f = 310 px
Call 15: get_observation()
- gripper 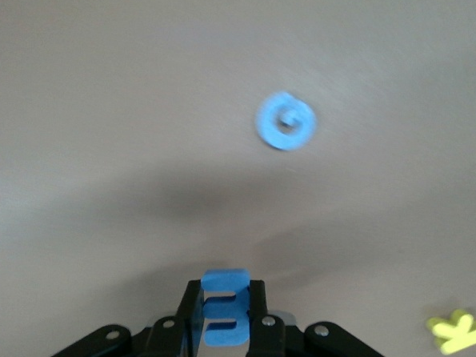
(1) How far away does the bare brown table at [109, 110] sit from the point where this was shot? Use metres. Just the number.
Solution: 0.179
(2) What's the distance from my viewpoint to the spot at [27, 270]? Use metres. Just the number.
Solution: 0.191
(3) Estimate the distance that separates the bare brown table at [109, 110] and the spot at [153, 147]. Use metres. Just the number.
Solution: 0.033
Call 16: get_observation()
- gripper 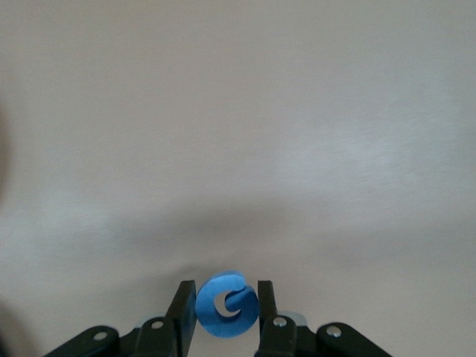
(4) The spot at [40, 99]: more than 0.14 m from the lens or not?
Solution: Yes
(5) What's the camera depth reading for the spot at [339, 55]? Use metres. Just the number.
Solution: 0.245
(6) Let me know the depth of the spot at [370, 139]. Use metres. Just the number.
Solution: 0.240
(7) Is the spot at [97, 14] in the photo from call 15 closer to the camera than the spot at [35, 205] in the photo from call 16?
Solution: Yes
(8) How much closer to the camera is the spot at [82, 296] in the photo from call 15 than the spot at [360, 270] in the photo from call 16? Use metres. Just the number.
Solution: 0.047
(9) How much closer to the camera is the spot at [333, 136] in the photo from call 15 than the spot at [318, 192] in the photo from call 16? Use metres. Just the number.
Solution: 0.069
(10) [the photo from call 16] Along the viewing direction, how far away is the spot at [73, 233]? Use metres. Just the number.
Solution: 0.278
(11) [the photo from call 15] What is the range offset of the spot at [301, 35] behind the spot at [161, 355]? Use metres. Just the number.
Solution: 0.080
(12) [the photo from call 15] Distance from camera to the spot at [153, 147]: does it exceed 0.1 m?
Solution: Yes
